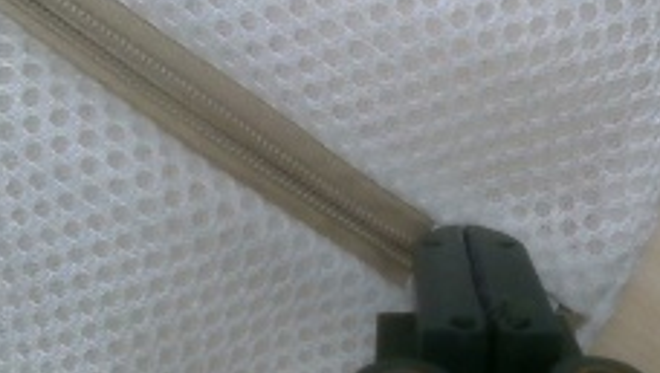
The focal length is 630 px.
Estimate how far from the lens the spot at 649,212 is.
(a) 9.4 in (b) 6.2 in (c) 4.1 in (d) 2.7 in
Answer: c
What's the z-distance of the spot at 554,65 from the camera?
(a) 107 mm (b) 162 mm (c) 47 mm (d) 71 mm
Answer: a
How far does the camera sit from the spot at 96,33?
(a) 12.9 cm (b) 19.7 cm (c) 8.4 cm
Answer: a
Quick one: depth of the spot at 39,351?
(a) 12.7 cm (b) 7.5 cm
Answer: a
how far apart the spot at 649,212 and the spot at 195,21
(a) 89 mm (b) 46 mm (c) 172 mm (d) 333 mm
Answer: a
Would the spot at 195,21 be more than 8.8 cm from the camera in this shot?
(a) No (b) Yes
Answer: b
